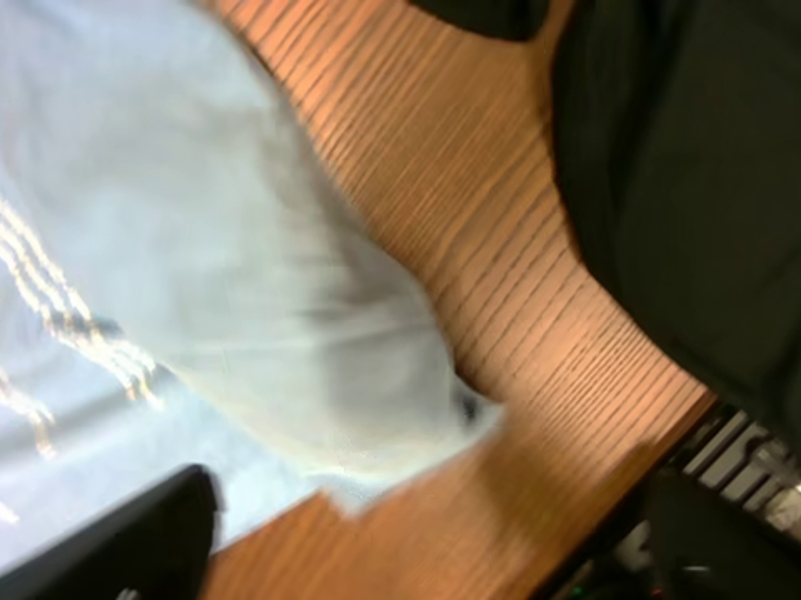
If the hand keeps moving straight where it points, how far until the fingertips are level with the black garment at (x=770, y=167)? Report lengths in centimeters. 22.3 cm
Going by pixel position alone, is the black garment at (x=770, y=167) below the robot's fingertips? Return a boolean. false
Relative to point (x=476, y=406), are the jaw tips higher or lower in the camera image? lower
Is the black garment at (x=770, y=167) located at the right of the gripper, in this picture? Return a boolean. true
